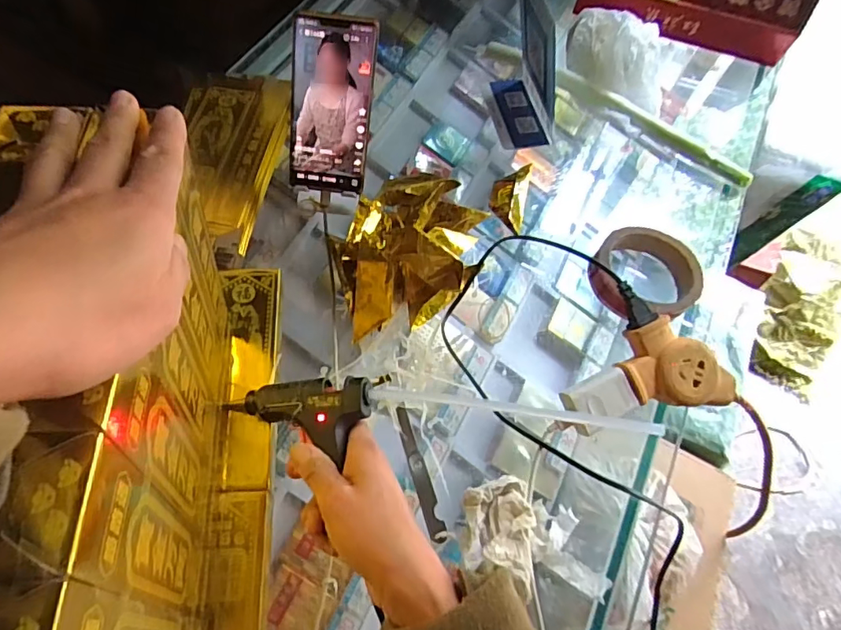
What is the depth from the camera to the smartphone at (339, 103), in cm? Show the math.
Edges: (337, 15), (322, 191)
Real size across the line of sight ≈ 16.6 cm
Size in pixels = √((337 − 322)² + (191 − 15)²) = 177 px
Focal length ≈ 530 px
Distance from the camera = focal length × real size ÷ size in pixels = 530 × 16.6 ÷ 177 = 49.7 cm
